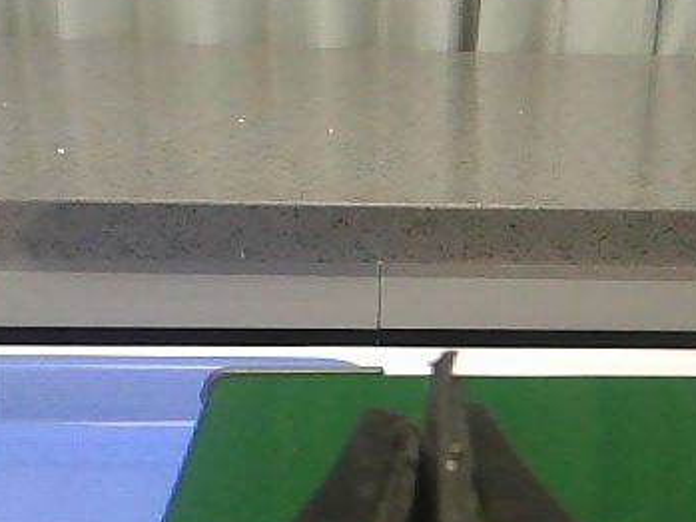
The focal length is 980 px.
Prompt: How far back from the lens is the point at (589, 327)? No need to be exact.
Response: 634 millimetres.

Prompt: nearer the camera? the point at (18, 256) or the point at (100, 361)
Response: The point at (100, 361).

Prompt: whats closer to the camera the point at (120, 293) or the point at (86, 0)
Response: The point at (120, 293).

